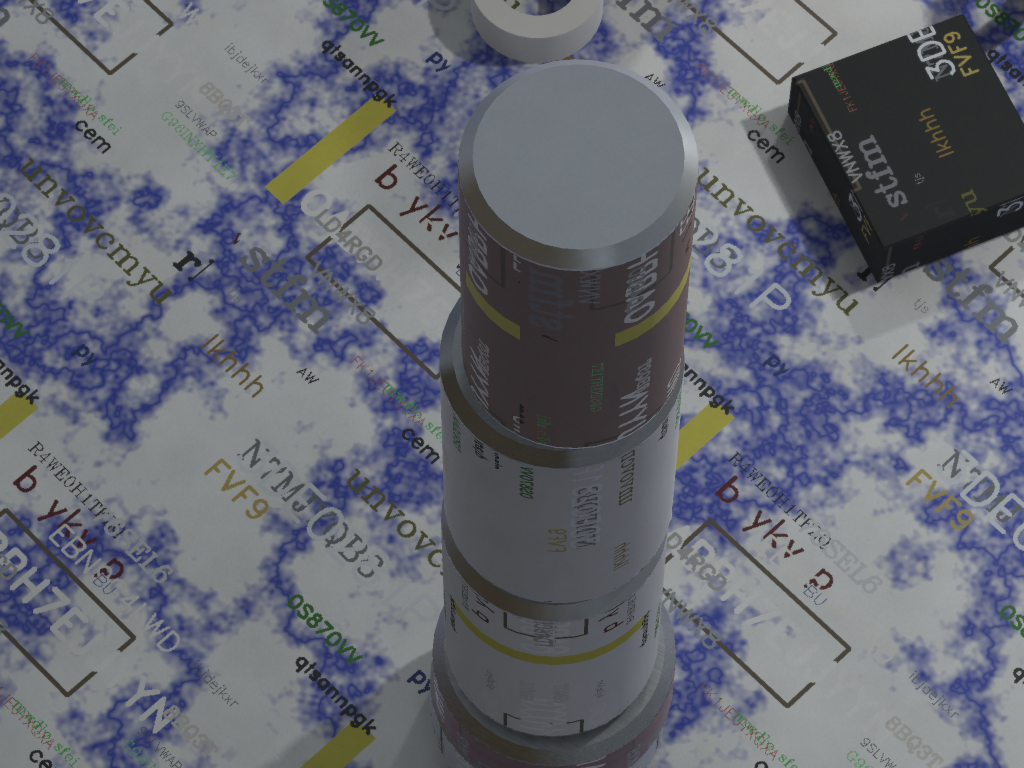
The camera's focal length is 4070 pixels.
1. Could you estimate how far the can at (575,251) is from the camera? Roughly is fine.
~1.1 m.
2. Could you estimate how far the point at (911,156) is from the camera? Roughly is fine.
~1.6 m.
3. Could you estimate how far the point at (673,385) is from the camera? Roughly is fine.
~1.2 m.
4. Could you estimate how far the box at (915,146) is from the camera? Roughly is fine.
~1.6 m.
